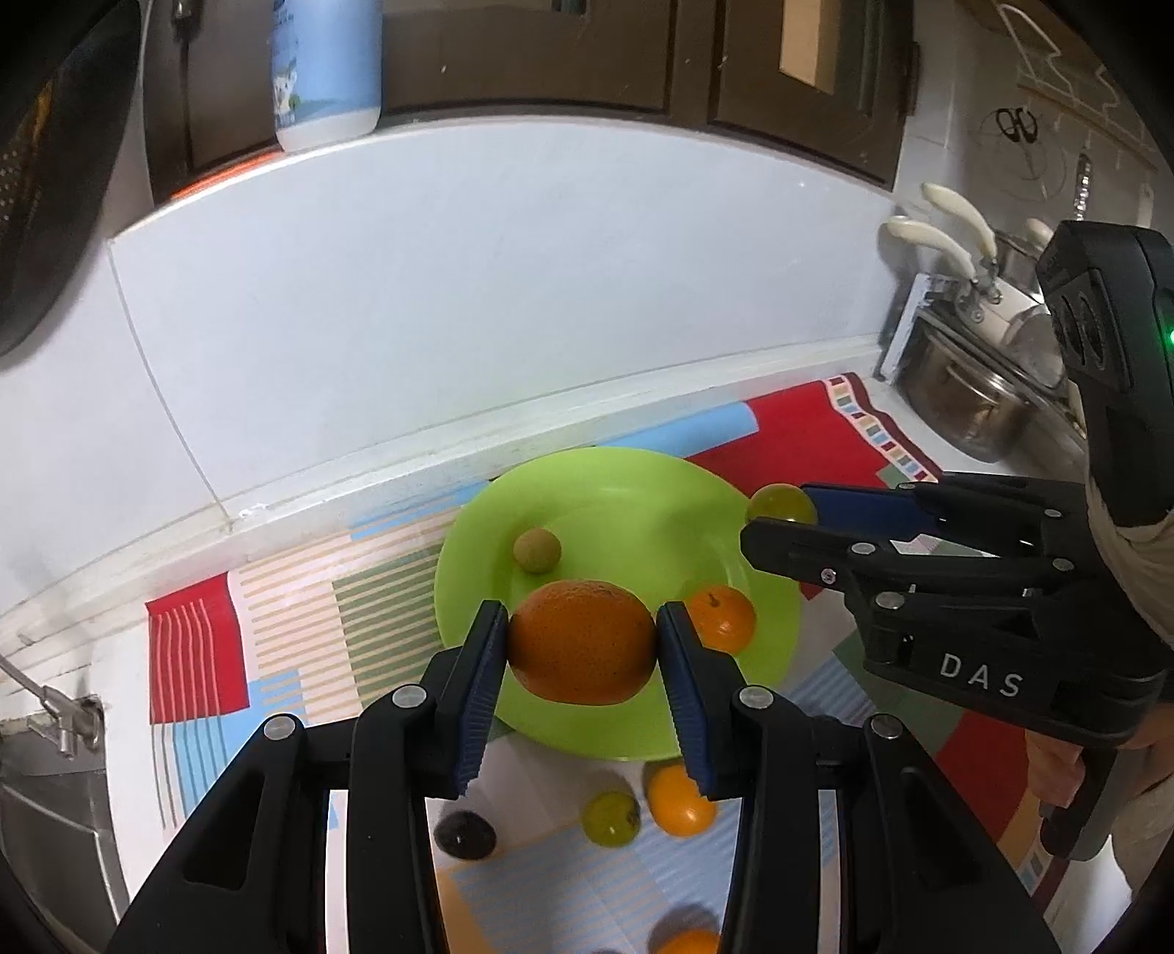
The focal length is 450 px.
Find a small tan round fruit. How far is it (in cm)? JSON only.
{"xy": [536, 551], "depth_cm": 26.2}
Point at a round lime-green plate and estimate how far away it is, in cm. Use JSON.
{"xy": [642, 521], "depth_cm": 30.3}
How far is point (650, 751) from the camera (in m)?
0.188
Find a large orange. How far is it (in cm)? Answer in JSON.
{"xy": [580, 641], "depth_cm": 10.3}
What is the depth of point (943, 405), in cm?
40.7
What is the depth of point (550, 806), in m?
0.183
